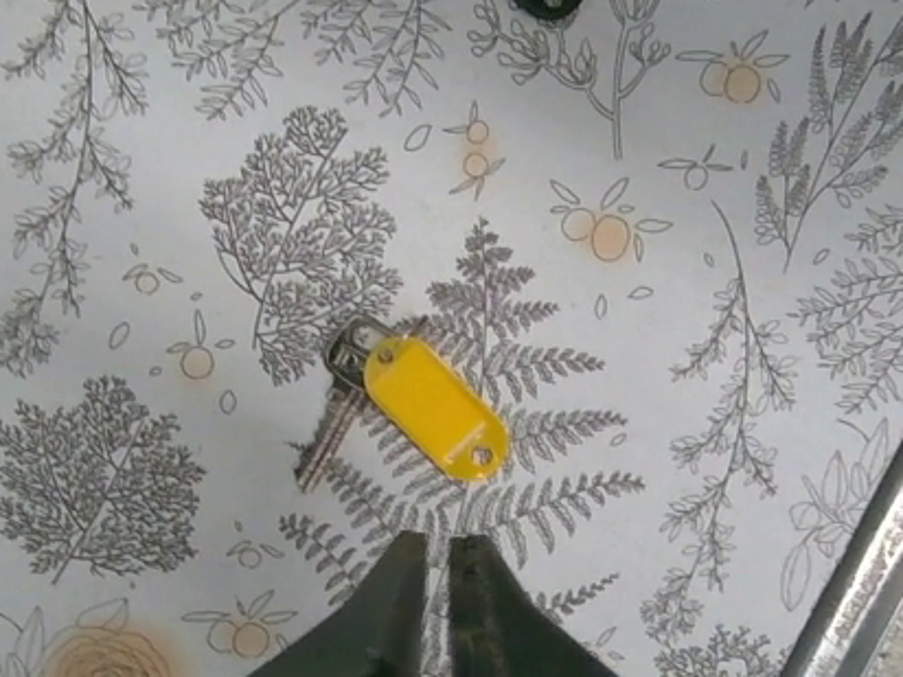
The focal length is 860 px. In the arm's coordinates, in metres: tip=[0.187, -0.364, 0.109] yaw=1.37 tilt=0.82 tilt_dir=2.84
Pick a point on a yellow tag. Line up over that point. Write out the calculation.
Yellow tag: pixel (430, 402)
Spot straight below the gripper: (401, 491)
Gap right in the picture ≈ 0.007 m
Gap up in the picture ≈ 0.026 m
Picture right, in the arm's axes = (cos(yaw), sin(yaw)) = (cos(1.37), sin(1.37)) = (0.199, 0.980)
Picture up, in the arm's axes = (-sin(yaw), cos(yaw)) = (-0.980, 0.199)
Move = gap right × picture right + gap up × picture up = 0.007 × (0.199, 0.980) + 0.026 × (-0.980, 0.199) = (-0.024, 0.012) m
New position = tip + move = (0.187, -0.364) + (-0.024, 0.012) = (0.163, -0.352) m
Distance to move = √((-0.024)² + 0.012²) = 0.027 m
Lined up before moving (within 0.02 m)? 0.027 ≥ 0.02, so no
